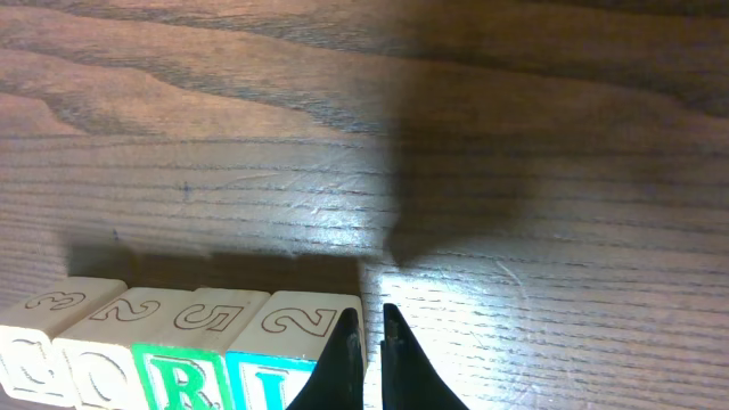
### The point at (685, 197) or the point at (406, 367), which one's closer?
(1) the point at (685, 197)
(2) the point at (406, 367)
2

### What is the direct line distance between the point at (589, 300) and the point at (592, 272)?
0.8 centimetres

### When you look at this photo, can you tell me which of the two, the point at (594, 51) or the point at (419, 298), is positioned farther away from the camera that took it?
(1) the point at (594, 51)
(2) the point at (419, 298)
2

